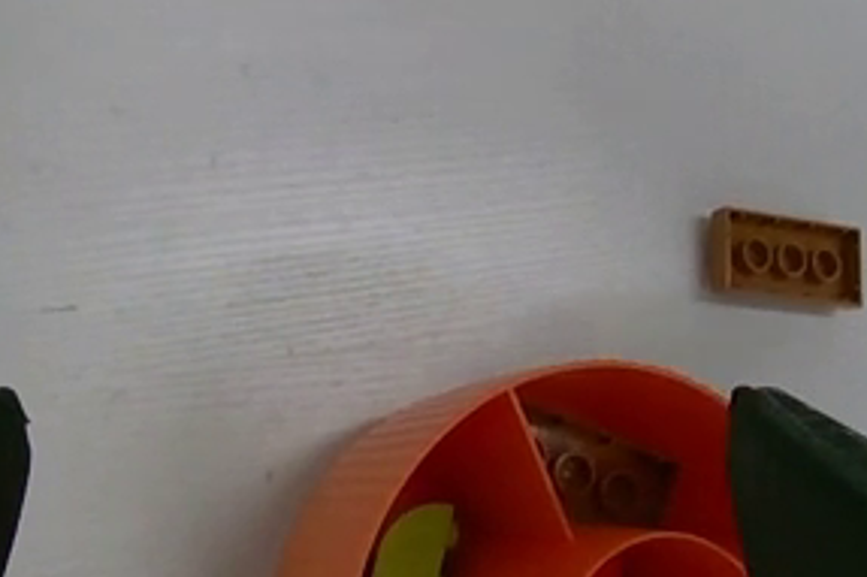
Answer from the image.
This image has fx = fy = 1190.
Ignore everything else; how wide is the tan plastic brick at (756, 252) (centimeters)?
roughly 2.9 centimetres
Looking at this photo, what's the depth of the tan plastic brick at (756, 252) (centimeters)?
roughly 44.7 centimetres
